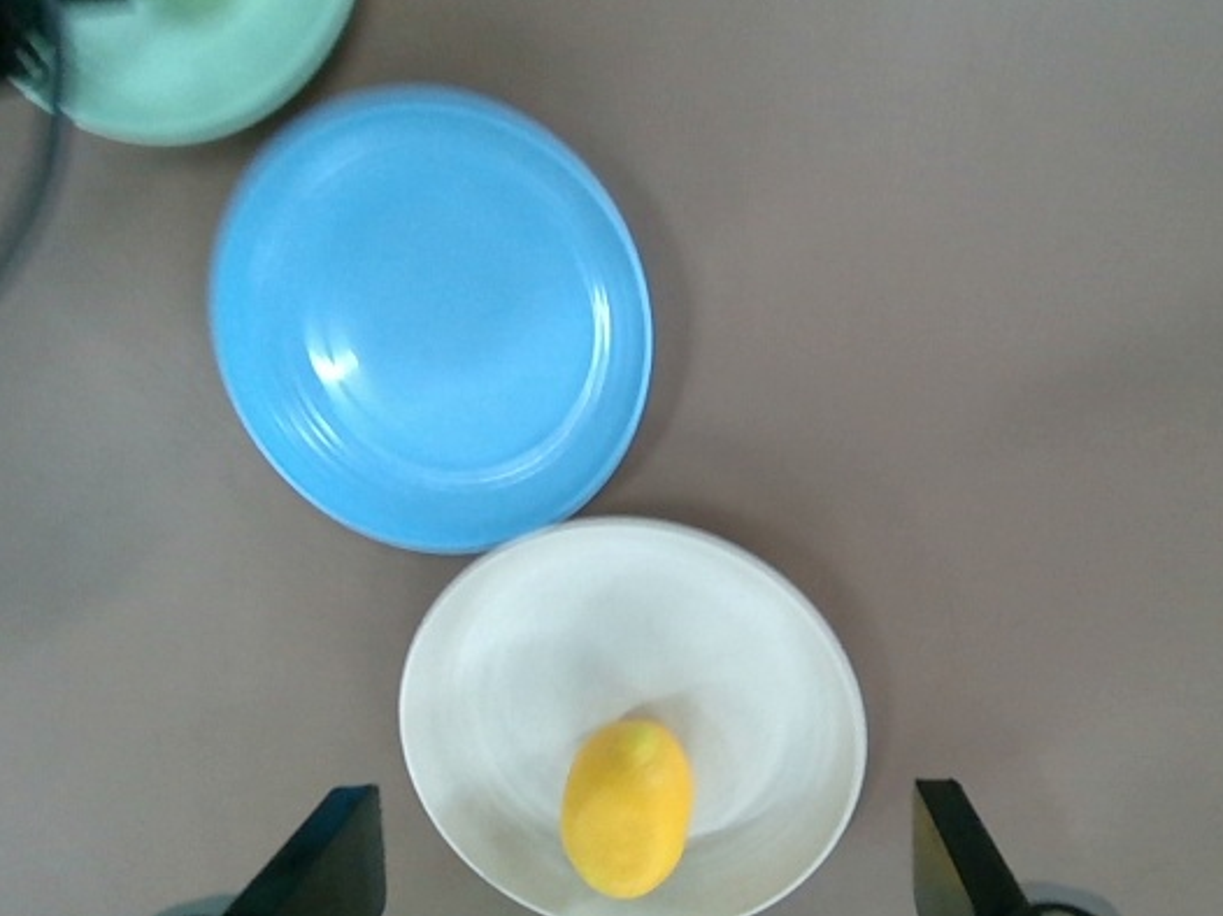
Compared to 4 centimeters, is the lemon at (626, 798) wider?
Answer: Yep
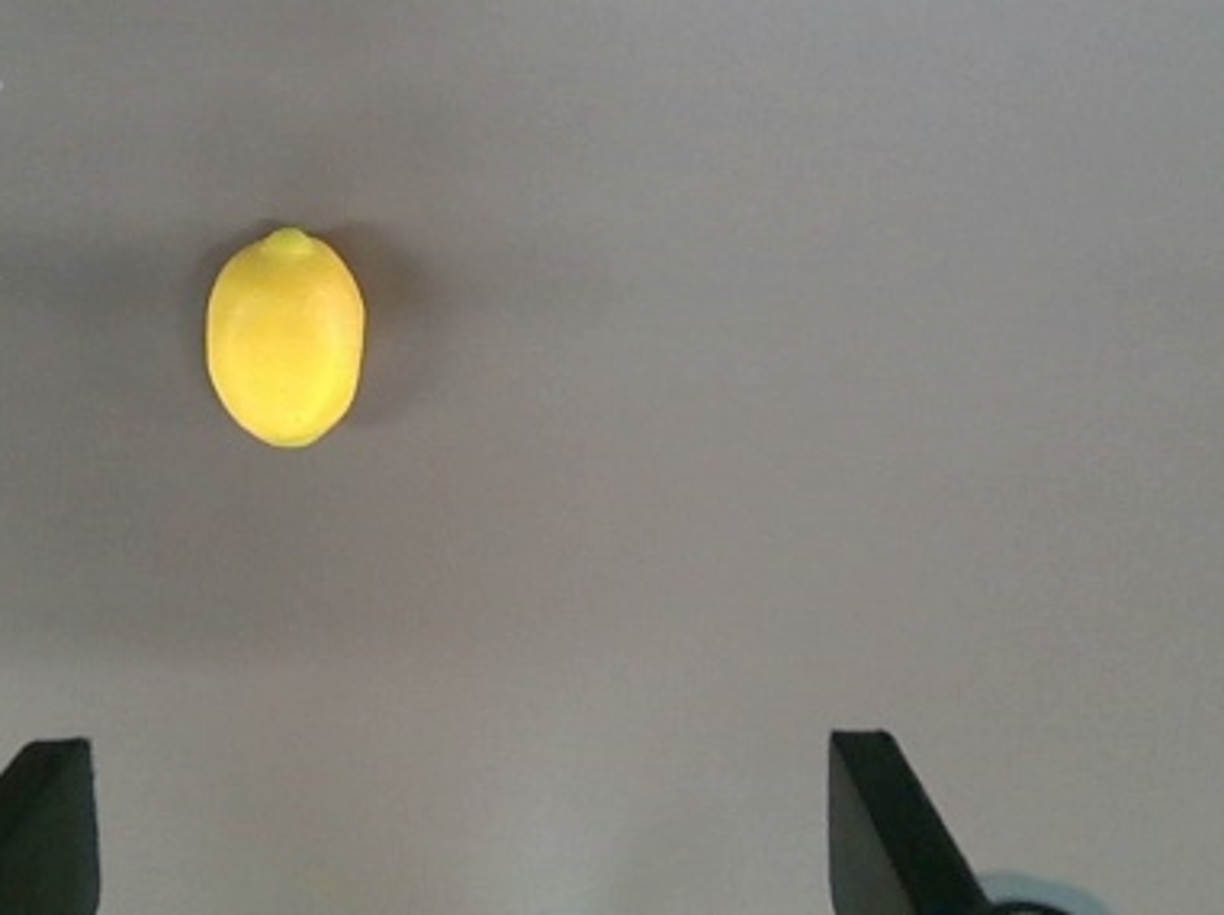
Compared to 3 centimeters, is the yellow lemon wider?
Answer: Yep
